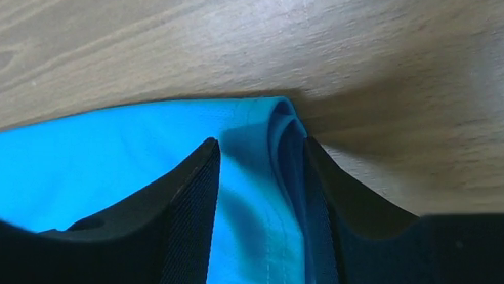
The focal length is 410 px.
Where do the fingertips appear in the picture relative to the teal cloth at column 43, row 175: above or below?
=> The fingertips appear above the teal cloth at column 43, row 175 in the picture.
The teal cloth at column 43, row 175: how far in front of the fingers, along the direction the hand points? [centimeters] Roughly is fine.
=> Looks like 4 cm.
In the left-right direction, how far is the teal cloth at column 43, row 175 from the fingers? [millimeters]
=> 132 mm to the left to line up with the teal cloth at column 43, row 175.
